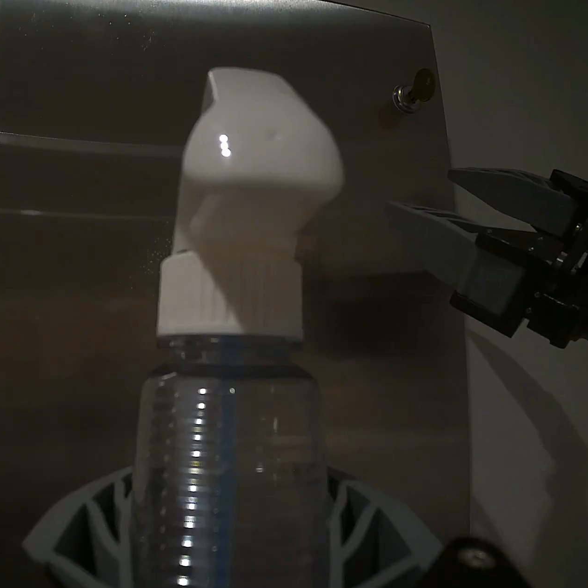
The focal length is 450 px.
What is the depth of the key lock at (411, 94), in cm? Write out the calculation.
Physical size ≈ 3.1 cm
Edge pixels: (396, 106), (435, 76)
Size in the image = √((435 - 396)² + (106 - 76)²) = 49 px
Distance from the camera = focal length × physical size / size in the image = 450 × 3.1 / 49 = 28.5 cm
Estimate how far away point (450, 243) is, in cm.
19.7
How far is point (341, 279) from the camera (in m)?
0.280
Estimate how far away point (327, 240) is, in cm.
27.9
